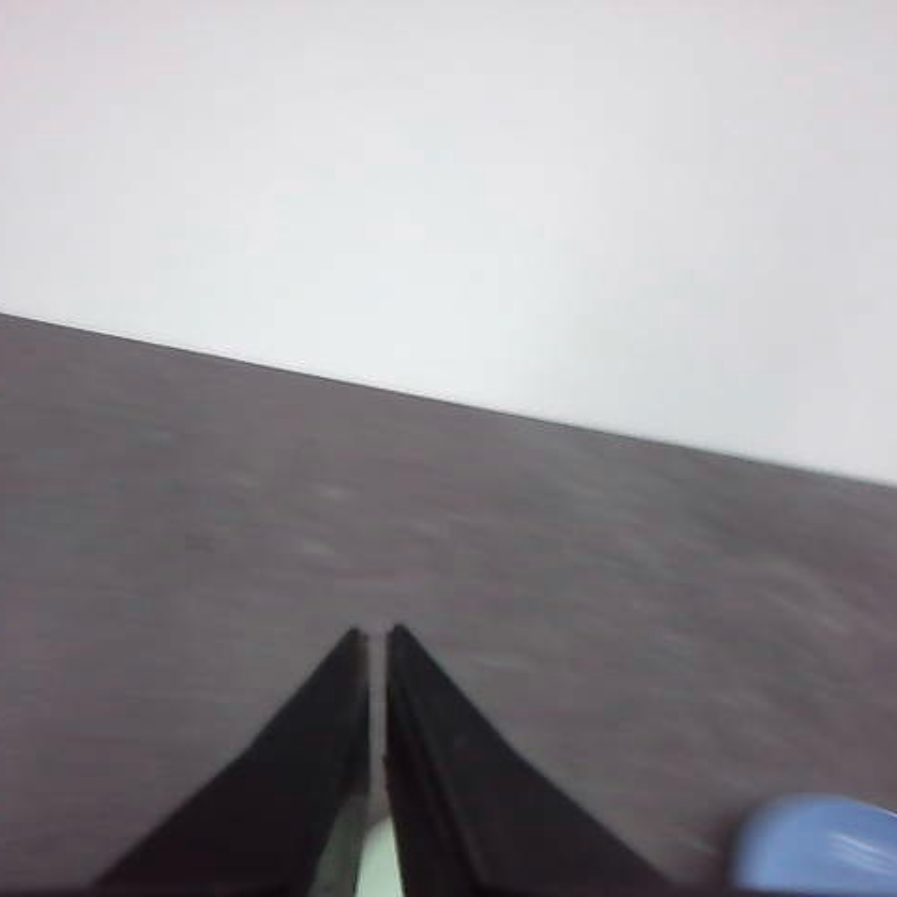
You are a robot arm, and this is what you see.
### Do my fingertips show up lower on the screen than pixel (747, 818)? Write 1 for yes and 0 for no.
0

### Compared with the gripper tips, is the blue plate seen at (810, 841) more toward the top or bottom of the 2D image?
bottom

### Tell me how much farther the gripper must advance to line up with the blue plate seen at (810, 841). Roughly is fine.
24 cm

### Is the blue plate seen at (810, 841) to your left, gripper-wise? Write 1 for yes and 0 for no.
0

